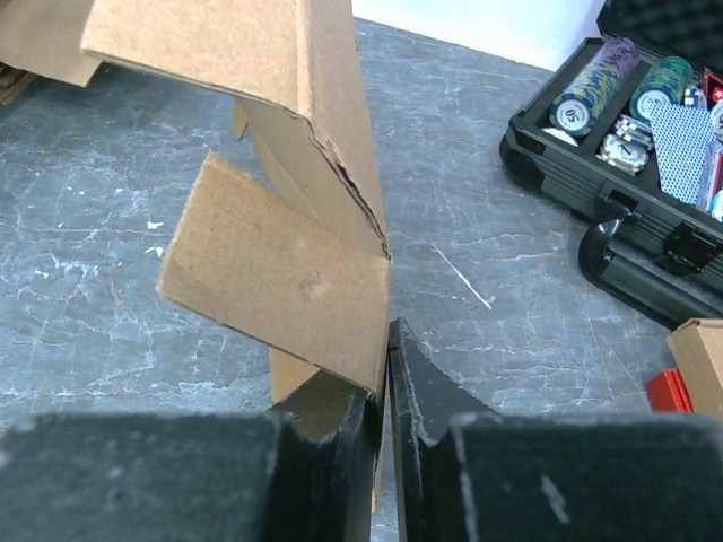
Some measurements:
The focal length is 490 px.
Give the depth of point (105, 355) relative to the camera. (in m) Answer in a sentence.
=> I'd say 0.309 m.
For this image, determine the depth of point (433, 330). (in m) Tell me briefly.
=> Around 0.337 m.
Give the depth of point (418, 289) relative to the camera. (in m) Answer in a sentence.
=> It's about 0.355 m away.
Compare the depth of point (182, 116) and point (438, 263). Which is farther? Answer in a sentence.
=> The more distant is point (182, 116).
